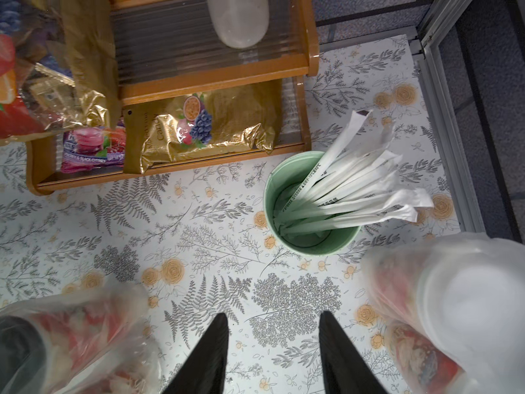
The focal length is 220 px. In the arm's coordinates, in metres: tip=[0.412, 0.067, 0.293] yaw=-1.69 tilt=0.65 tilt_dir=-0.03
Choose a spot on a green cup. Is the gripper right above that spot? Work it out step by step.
Green cup: pixel (290, 173)
Where the gripper would land: (283, 263)
Gap right in the picture ~ 0.013 m
Gap up in the picture ~ 0.112 m
Picture right, in the arm's axes = (cos(yaw), sin(yaw)) = (cos(-1.69), sin(-1.69)) = (-0.119, -0.993)
Picture up, in the arm's axes = (-sin(yaw), cos(yaw)) = (0.993, -0.119)
Move = gap right * picture right + gap up * picture up = 0.013 * (-0.119, -0.993) + 0.112 * (0.993, -0.119) = (0.110, -0.026) m
Goal = tip + move = (0.412, 0.067) + (0.110, -0.026) = (0.522, 0.041) m
Length of the move = sqrt(0.110**2 + (-0.026)**2) = 0.113 m
Lined up (within 0.02 m)? 0.113 >= 0.02, so no
